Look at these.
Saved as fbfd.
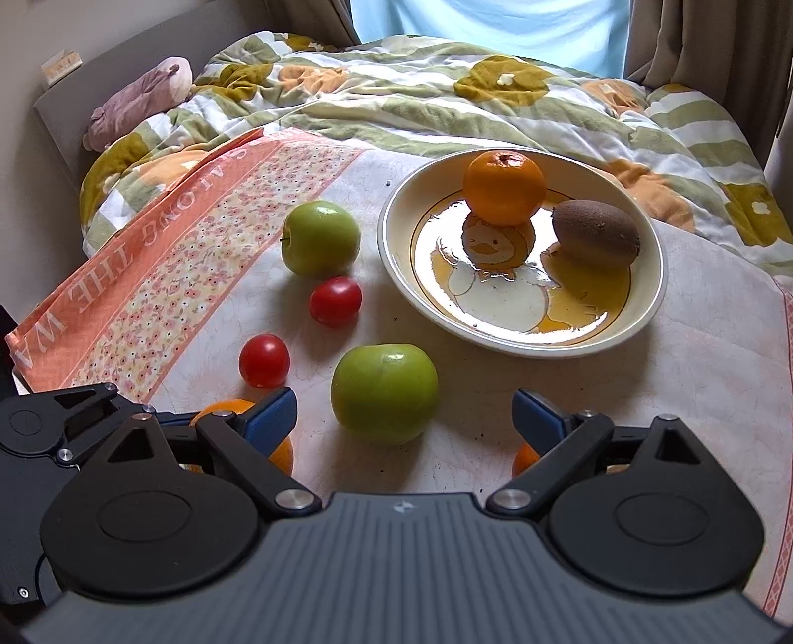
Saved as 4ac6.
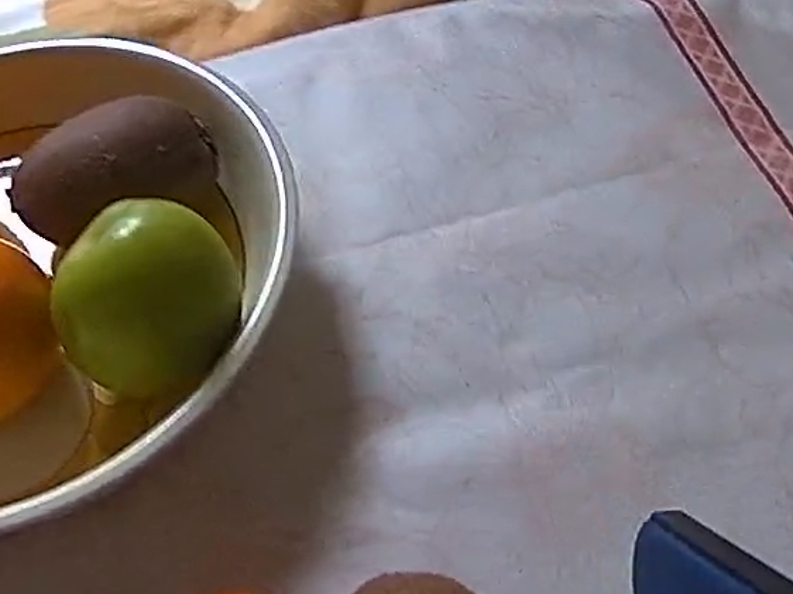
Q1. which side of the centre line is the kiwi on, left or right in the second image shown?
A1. left

